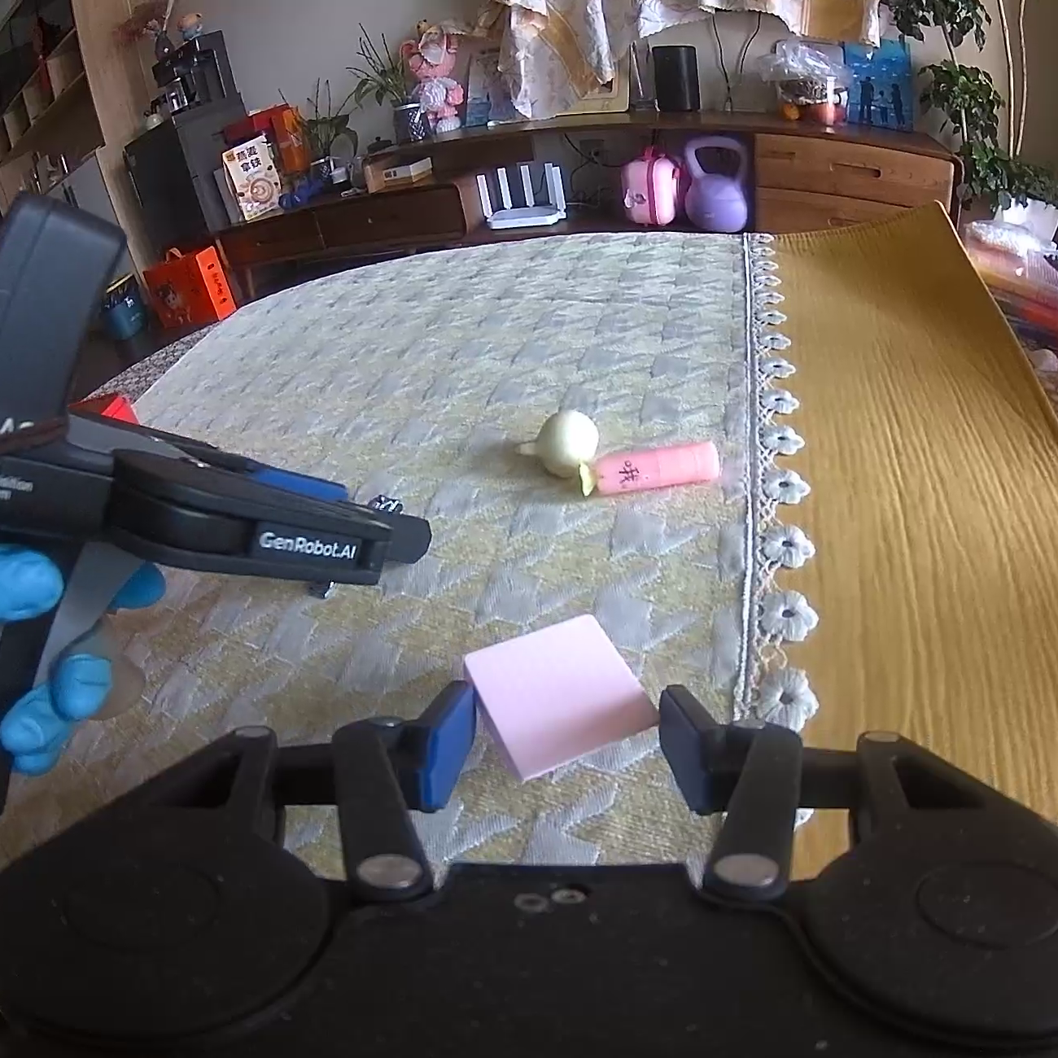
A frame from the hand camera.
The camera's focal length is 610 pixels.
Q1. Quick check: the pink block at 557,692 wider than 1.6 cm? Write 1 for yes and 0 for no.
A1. 1

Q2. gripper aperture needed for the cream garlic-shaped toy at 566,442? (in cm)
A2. ~2.9 cm

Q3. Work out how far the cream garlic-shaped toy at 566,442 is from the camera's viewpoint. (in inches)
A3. ~10.2 in

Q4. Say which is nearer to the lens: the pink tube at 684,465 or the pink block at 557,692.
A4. the pink block

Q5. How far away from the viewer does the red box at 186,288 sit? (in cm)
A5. ~189.1 cm

